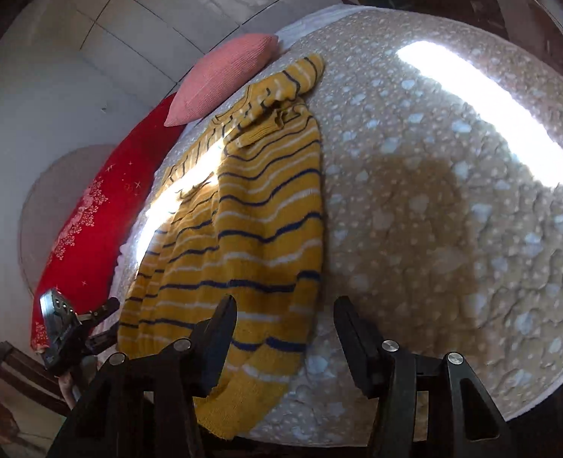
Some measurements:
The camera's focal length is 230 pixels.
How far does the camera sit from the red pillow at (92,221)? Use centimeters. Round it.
~51 cm

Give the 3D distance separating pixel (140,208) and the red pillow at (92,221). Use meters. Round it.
~0.18 m

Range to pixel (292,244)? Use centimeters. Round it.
~16 cm

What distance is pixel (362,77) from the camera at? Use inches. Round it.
~9 in

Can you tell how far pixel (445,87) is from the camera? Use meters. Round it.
~0.14 m

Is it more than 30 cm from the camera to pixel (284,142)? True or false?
false

